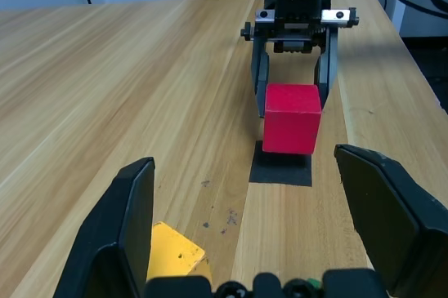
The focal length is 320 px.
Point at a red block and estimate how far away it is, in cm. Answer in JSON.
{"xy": [292, 110], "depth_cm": 23.3}
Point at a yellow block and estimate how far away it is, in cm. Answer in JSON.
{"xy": [176, 255], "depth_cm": 17.1}
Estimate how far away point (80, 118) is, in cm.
37.1
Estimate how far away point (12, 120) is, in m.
0.387
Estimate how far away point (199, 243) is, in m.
0.221
